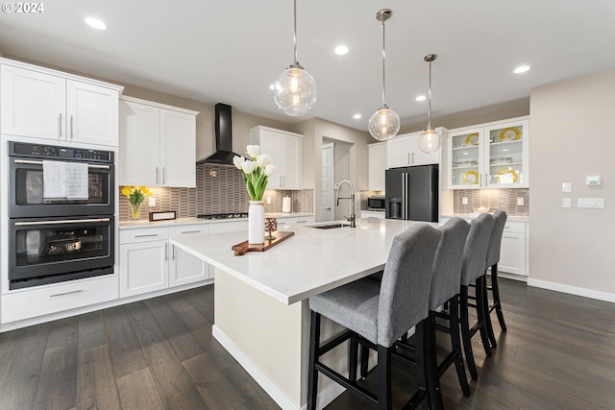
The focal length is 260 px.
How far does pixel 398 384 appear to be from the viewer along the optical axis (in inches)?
65.6

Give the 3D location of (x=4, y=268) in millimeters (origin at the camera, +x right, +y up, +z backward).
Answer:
(-2654, -555, -2260)

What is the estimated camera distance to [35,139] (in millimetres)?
2375

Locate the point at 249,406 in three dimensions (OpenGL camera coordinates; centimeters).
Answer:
(-33, -116, -148)

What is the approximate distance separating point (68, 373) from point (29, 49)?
2.99 m

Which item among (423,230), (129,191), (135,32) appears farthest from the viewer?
(129,191)

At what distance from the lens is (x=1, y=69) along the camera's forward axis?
2223 millimetres

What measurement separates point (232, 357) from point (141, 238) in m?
1.87

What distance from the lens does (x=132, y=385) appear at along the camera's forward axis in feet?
5.40

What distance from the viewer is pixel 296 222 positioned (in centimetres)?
459

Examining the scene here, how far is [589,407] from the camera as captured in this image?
4.84 feet

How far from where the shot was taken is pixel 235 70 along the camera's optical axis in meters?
3.01

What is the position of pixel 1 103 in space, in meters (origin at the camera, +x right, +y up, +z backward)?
(-2.63, 0.88, -2.22)

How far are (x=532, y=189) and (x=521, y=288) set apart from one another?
1328 millimetres

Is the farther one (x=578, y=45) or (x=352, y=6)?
(x=578, y=45)

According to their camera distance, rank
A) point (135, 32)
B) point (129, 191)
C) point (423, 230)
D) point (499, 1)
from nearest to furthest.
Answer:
1. point (423, 230)
2. point (499, 1)
3. point (135, 32)
4. point (129, 191)

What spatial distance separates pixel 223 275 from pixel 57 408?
1.13m

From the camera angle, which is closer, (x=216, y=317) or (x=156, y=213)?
(x=216, y=317)

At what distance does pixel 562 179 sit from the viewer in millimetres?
3242

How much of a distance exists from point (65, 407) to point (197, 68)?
3.09 metres

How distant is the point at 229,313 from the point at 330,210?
4342mm

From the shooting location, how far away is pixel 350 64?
112 inches

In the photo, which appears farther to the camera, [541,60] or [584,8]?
[541,60]
